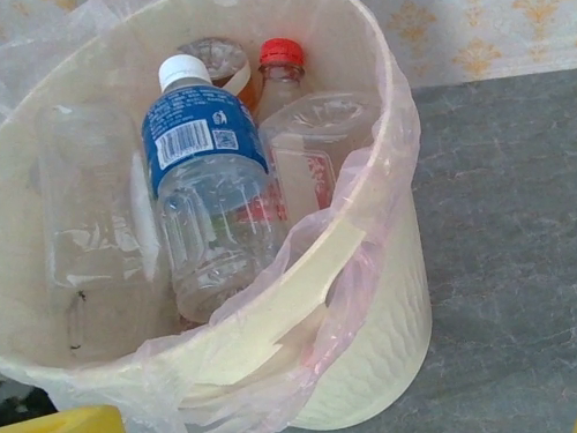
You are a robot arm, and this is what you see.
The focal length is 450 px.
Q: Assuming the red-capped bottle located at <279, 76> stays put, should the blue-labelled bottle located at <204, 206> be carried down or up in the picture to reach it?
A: up
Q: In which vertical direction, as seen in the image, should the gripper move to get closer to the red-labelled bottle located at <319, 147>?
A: up
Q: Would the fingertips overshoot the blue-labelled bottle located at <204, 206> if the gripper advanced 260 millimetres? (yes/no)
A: Yes
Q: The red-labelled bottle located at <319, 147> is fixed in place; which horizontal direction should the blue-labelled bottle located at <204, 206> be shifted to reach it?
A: right
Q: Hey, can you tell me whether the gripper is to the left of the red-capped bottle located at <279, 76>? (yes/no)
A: No
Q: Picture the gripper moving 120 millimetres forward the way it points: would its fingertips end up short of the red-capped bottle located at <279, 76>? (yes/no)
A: Yes
